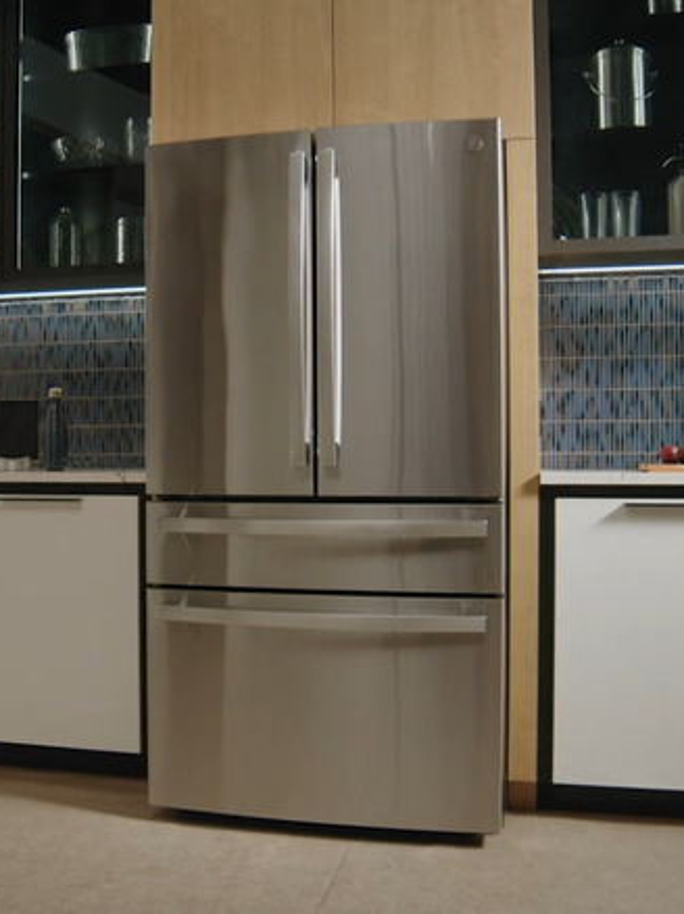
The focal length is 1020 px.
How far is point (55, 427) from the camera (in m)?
3.21
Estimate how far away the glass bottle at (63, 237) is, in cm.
311.9
